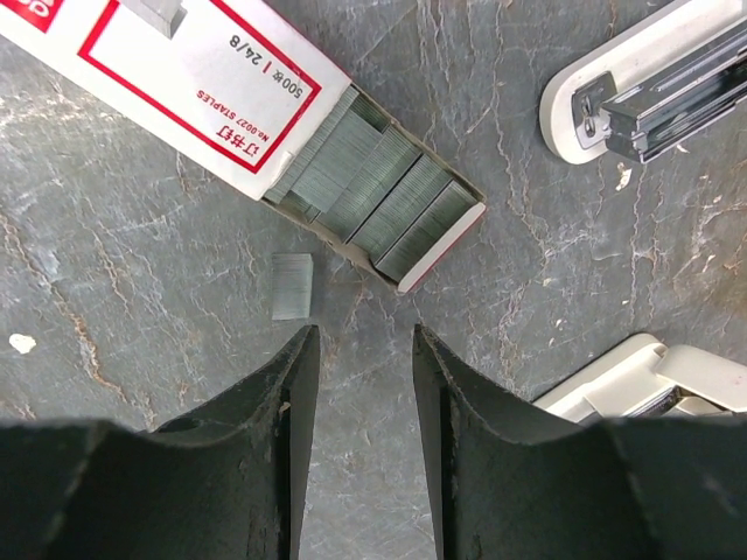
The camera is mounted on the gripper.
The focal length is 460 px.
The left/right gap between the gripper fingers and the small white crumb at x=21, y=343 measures 0.102 m left.
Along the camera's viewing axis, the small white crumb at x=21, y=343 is 0.134 m out.
